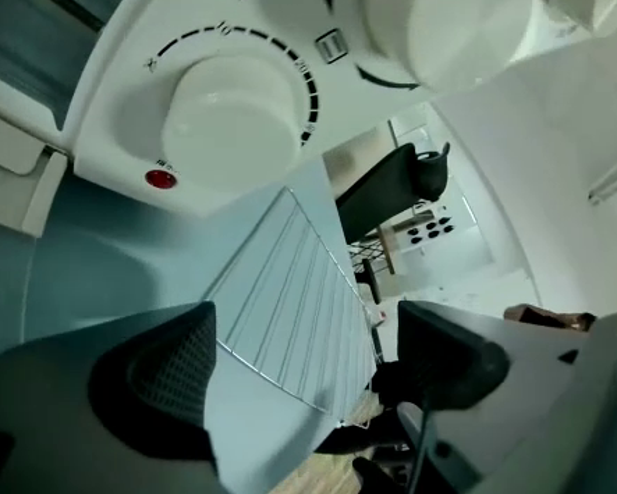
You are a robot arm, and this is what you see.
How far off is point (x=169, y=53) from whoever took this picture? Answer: approx. 2.9 cm
